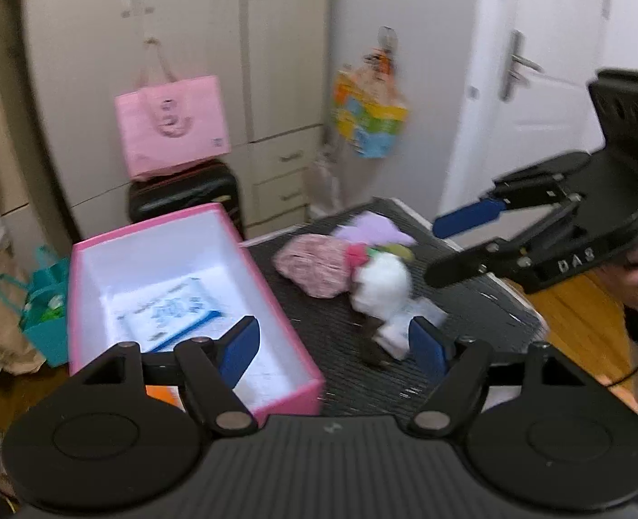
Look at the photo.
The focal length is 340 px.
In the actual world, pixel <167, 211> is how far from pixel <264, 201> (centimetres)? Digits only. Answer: 56.2
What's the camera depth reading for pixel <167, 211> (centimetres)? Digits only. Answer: 92.3
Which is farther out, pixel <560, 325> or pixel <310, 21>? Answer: pixel <560, 325>
